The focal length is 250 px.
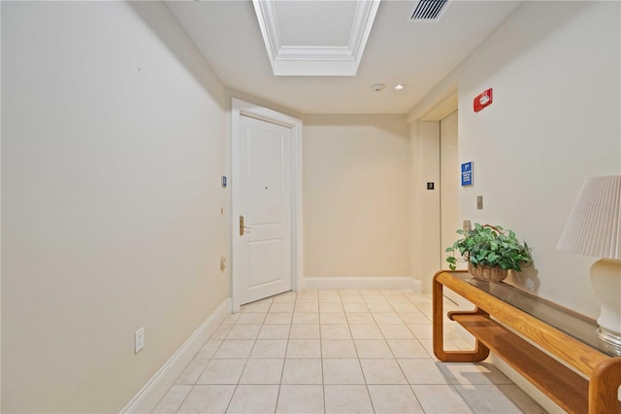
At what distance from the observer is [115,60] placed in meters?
1.21

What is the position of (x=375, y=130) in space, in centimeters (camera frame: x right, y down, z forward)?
(90, -106, 350)

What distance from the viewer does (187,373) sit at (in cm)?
175

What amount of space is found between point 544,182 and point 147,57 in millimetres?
2380

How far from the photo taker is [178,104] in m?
1.77

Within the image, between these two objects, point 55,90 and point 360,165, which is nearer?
point 55,90

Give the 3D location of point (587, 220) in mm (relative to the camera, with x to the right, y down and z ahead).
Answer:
(969, 46, 876)

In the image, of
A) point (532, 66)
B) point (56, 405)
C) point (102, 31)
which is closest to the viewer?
point (56, 405)

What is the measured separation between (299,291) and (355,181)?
1.69 m

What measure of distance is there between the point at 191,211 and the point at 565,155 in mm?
2368

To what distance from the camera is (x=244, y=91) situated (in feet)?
9.25

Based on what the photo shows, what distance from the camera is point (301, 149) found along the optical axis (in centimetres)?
338

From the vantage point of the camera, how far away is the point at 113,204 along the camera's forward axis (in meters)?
1.19

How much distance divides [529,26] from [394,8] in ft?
2.68

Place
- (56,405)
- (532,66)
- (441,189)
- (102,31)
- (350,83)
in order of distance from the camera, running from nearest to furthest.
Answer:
(56,405) → (102,31) → (532,66) → (350,83) → (441,189)

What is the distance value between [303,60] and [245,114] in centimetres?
91

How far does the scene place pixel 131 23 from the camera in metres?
1.32

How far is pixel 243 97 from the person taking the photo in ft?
9.30

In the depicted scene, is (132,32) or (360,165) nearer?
(132,32)

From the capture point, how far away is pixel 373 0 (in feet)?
5.32

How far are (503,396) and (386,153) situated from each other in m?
2.74

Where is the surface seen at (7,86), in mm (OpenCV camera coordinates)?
(-948, -378, 783)
